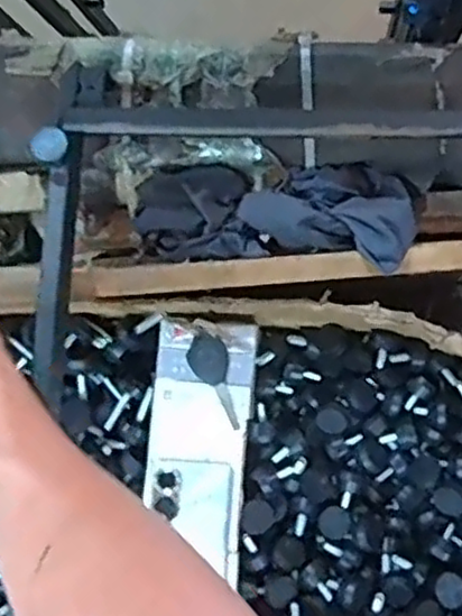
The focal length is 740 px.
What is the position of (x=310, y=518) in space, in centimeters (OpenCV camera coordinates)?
(7.0, 18.2, 66.0)

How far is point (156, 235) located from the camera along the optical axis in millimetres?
633

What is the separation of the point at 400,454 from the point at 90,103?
392 mm

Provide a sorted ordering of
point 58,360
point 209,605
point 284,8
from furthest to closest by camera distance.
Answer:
point 284,8 > point 58,360 > point 209,605

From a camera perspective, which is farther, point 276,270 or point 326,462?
point 326,462

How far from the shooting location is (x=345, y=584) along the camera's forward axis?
63.2cm

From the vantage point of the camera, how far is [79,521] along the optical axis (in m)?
0.395

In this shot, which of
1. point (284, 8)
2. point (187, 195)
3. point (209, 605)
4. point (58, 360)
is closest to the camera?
point (209, 605)

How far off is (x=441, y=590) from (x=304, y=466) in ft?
0.497

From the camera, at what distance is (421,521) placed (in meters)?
0.652

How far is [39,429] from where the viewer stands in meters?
0.447

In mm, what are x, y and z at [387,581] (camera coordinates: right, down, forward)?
(132, 229, 634)

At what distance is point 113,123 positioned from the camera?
559 millimetres

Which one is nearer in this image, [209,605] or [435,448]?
[209,605]

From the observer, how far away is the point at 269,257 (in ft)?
1.914

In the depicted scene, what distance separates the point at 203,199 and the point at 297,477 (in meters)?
0.259

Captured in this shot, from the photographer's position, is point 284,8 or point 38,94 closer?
point 38,94

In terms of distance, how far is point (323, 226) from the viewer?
58.3 centimetres

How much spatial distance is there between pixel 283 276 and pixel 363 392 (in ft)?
0.489

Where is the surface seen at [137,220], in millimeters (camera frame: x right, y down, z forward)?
(-77, -74, 624)

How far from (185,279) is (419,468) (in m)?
0.264

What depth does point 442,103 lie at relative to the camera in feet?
1.851

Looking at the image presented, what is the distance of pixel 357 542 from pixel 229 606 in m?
0.297
